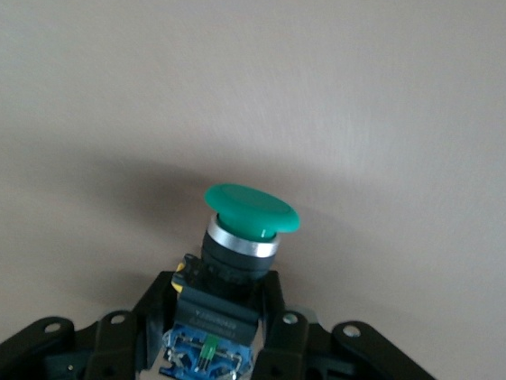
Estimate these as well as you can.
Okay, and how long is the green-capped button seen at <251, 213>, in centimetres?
4 centimetres
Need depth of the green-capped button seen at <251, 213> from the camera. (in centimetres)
14 centimetres
